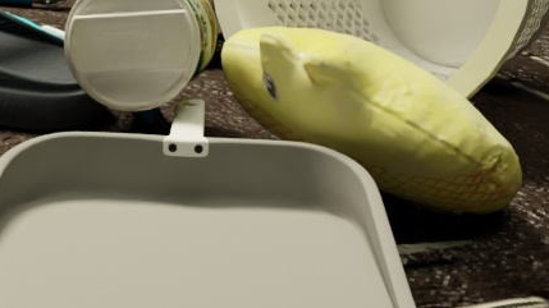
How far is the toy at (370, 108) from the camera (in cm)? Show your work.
Endpoints: (227, 38), (518, 191)
Real size ≈ 16.6 cm
Size in pixels = √((518 − 227)² + (191 − 38)²) = 329 px
Focal length ≈ 1170 px
Depth = focal length × real size / size in pixels = 1170 × 16.6 / 329 = 59.0 cm
